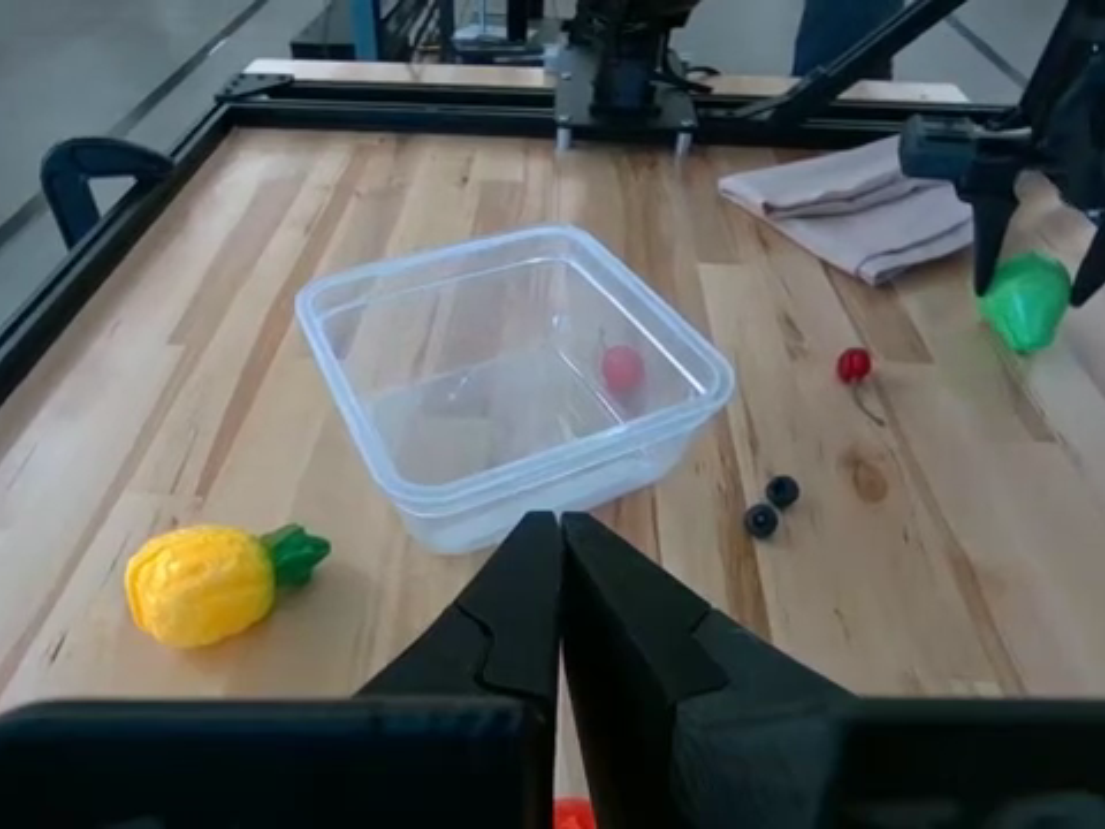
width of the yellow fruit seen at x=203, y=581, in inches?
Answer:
Something like 1.7 in.
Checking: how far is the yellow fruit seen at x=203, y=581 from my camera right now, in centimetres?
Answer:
It's about 28.9 cm away.
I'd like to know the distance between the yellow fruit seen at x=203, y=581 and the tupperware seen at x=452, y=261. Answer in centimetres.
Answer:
I get 21.5 cm.
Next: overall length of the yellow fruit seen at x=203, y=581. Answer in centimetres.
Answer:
Probably 7.3 cm.
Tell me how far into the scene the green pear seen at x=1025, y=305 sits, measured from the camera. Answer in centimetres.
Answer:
Roughly 43.5 cm from the viewpoint.
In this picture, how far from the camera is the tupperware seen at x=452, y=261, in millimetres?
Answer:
413 mm from the camera.
